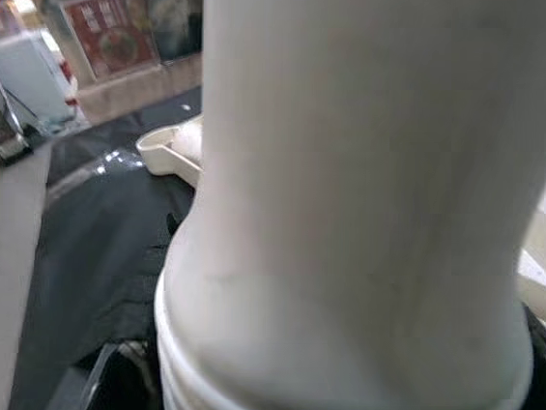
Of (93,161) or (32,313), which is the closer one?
(32,313)

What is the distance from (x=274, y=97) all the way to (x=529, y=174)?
34 mm

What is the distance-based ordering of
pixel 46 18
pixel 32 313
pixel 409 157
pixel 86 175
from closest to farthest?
pixel 409 157
pixel 32 313
pixel 86 175
pixel 46 18

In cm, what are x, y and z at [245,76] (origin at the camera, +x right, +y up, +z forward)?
(-0.4, 1.8, 5.4)

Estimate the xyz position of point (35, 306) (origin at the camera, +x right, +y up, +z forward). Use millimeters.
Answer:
(-187, -79, 306)

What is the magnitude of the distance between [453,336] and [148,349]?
4.8cm

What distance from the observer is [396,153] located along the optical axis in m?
0.048

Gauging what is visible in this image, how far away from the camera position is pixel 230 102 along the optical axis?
57 millimetres

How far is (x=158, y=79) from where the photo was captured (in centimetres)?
94.9

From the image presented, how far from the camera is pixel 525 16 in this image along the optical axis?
1.66 inches

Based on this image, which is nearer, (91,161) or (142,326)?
(142,326)

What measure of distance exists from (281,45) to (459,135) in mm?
24

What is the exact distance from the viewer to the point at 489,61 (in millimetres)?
44

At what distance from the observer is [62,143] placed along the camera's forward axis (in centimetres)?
64.1

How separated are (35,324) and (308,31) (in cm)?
32.1

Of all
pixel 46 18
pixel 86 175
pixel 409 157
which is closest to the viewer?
pixel 409 157

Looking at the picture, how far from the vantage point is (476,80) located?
0.044 m

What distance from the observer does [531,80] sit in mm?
45

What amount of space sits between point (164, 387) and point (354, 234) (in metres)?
0.041

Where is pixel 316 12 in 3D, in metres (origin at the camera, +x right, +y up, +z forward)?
(0.005, 0.022, 0.045)

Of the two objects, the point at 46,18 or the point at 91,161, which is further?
the point at 46,18

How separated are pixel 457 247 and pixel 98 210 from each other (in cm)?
41.3

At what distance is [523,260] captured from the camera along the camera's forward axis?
199 millimetres
